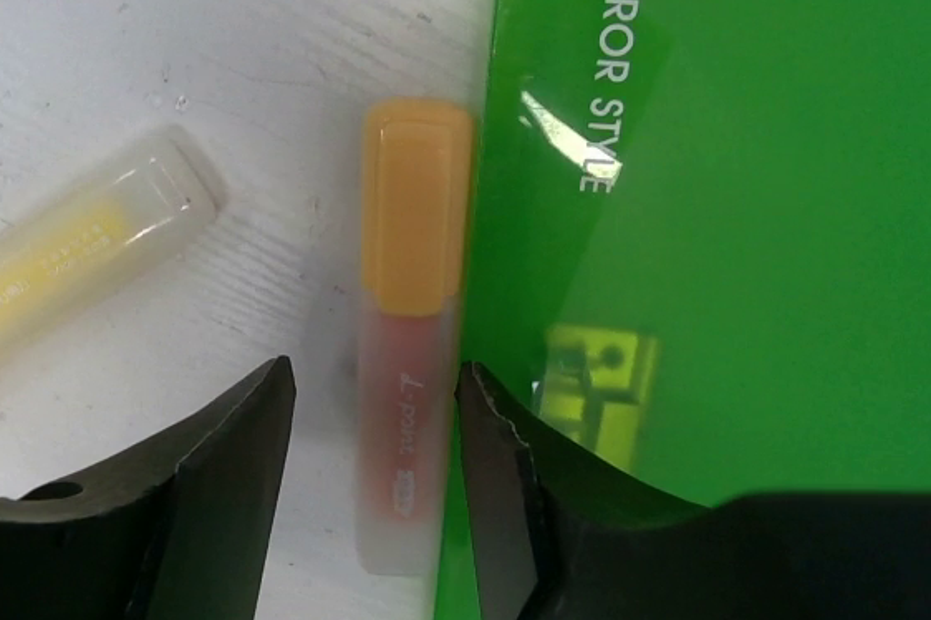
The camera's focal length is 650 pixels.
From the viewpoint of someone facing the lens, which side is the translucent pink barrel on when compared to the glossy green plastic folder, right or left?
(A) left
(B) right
B
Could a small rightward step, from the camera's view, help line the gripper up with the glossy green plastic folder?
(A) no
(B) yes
B
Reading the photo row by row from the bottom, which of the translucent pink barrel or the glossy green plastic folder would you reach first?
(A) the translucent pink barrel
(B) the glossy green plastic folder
A
